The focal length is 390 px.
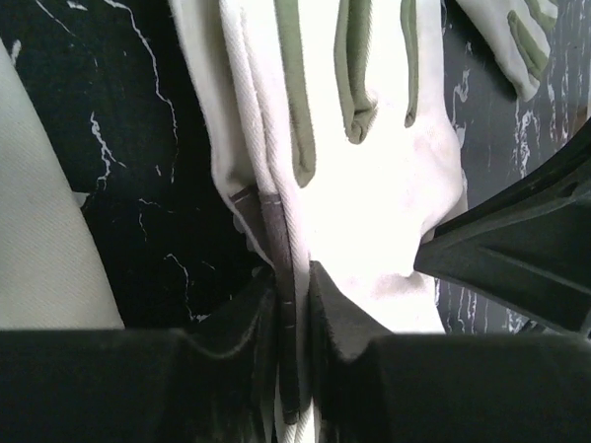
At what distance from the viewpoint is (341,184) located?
0.151 metres

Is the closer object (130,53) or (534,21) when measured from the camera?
(130,53)

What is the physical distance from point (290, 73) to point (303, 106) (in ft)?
0.035

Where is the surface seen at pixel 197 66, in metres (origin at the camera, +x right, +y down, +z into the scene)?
(-0.026, -0.042, 0.104)

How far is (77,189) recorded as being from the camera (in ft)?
0.337

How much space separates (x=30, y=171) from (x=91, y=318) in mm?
39

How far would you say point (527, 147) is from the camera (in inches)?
13.92

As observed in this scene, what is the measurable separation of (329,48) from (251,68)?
0.147ft

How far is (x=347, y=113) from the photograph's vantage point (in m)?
0.146

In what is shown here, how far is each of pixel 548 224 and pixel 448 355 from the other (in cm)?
16.1

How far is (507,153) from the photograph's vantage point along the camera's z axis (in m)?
0.320

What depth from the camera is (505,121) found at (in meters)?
0.310

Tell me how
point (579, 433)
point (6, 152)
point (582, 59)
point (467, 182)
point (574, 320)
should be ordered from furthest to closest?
point (582, 59) > point (467, 182) > point (574, 320) > point (6, 152) > point (579, 433)

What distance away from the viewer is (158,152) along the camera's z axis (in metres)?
0.117

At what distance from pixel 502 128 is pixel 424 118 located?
0.561 feet

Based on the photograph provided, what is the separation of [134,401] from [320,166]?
11.6cm

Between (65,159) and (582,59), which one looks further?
(582,59)

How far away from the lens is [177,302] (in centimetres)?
12.6

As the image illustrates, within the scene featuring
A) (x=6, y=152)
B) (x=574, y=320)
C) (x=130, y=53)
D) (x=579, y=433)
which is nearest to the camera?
(x=579, y=433)

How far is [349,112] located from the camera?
147 millimetres

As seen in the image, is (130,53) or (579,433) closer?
(579,433)

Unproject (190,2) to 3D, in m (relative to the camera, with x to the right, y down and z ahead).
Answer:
(-0.027, -0.057, 0.099)

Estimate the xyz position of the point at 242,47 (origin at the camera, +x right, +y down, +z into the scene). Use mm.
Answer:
(-14, -44, 98)
